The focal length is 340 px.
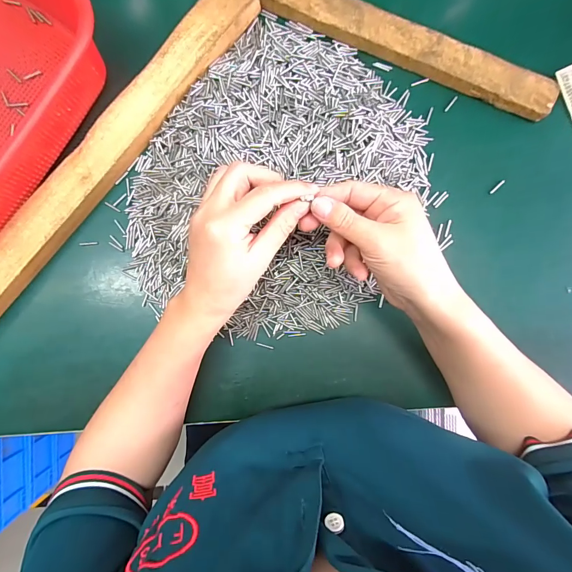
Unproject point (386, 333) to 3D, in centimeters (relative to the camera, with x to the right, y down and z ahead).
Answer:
(9.9, 4.7, 34.5)

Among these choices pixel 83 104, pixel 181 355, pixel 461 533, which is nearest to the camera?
pixel 461 533

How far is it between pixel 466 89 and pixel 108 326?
0.418m

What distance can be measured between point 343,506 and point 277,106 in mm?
329

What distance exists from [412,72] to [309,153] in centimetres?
13.6

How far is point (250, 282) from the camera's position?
256 millimetres

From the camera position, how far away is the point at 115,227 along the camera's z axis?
0.332 meters

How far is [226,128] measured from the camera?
1.040ft

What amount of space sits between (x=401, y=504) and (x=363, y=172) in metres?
0.269

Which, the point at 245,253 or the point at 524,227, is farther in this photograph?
the point at 524,227

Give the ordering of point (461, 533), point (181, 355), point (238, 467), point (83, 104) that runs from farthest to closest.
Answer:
point (83, 104) > point (181, 355) > point (238, 467) > point (461, 533)

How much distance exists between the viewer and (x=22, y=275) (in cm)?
31.1

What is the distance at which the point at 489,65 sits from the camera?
33.5 cm

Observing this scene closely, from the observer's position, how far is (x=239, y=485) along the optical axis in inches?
8.74

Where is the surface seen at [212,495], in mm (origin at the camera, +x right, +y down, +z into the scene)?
(-48, 136, 217)

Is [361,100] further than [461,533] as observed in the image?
Yes

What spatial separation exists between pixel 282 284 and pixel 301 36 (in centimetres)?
24.7

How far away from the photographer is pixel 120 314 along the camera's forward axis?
329 mm

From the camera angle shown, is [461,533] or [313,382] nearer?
[461,533]

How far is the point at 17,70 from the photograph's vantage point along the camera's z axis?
322 mm

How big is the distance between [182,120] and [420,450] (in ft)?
1.124

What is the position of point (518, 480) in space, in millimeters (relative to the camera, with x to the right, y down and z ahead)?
(133, 113, 204)

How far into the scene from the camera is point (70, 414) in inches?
12.66
